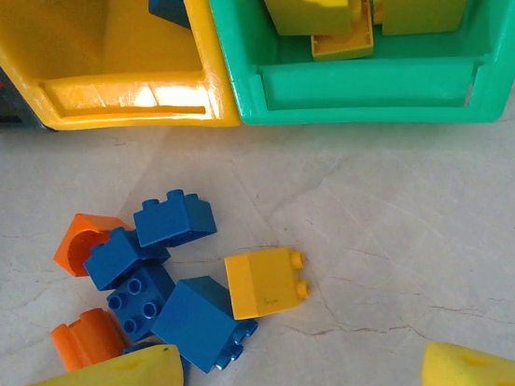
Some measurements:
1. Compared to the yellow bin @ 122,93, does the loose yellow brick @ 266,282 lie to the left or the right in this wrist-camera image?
Right
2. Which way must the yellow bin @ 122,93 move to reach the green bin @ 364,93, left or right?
Right
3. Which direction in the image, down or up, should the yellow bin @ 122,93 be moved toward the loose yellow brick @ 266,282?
Down
